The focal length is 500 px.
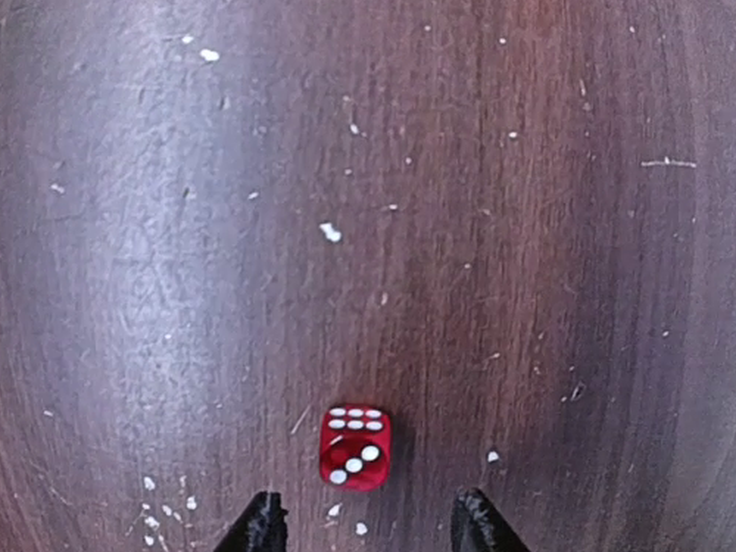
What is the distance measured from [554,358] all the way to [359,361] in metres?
0.049

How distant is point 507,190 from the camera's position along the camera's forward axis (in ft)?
0.366

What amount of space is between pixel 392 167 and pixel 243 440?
7.8 cm

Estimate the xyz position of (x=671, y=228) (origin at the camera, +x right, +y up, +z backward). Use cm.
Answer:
(8.0, 1.1, -11.4)

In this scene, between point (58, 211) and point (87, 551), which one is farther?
point (87, 551)

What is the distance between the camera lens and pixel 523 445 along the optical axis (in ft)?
0.409

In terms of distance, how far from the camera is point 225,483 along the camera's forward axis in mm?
125

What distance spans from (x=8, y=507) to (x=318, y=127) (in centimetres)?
16.1

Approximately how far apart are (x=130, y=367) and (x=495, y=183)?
0.334 feet

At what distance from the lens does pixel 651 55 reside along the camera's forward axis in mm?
105

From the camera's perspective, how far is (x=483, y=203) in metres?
0.112

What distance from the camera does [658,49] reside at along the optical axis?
10.5 cm

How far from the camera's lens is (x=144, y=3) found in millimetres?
101

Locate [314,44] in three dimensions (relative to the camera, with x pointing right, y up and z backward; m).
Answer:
(-0.012, 0.052, -0.104)

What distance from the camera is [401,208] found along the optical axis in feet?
0.367

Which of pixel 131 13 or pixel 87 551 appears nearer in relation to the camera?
pixel 131 13

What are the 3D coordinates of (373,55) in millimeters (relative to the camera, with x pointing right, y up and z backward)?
(1, 50, -105)

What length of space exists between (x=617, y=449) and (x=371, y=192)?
0.329ft

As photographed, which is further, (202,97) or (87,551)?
(87,551)

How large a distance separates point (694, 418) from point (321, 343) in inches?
4.47

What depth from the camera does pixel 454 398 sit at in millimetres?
121
